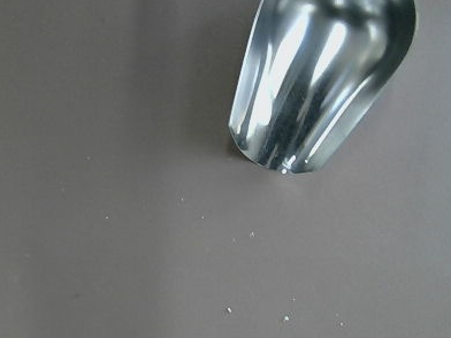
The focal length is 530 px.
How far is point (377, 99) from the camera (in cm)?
36.7
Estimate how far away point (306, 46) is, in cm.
34.4
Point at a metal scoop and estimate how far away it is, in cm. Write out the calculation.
Position in the image: (335, 18)
Opposite edges: (258, 12), (398, 65)
Apparent size = √((398 − 258)² + (65 − 12)²) = 150 px
True size ≈ 9.3 cm
Depth = focal length × true size / apparent size = 530 × 9.3 / 150 = 32.9 cm
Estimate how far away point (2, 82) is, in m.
0.372
